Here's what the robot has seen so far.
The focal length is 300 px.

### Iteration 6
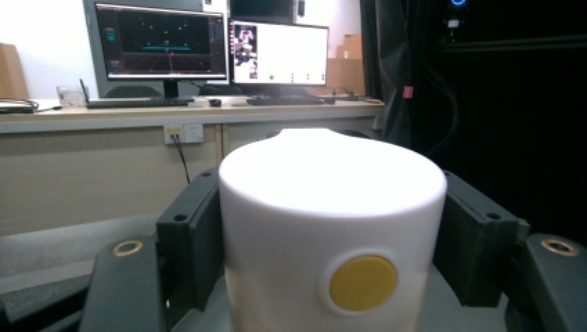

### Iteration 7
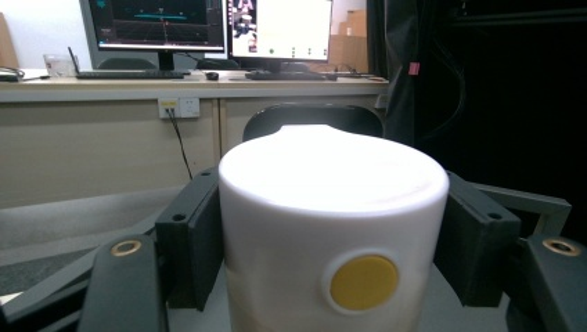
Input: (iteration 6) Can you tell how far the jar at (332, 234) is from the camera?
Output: 0.06 metres.
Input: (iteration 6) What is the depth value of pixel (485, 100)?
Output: Maybe 1.31 metres.
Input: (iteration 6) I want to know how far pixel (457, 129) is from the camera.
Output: 1.44 metres or so.
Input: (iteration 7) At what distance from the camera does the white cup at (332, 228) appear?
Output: I'd say 0.06 metres.
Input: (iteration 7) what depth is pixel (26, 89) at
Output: It's roughly 1.10 metres from the lens.
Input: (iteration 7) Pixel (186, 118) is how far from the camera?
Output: Roughly 1.39 metres.
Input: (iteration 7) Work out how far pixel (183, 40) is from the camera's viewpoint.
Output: 1.60 metres.
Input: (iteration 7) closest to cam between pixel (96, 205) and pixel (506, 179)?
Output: pixel (506, 179)
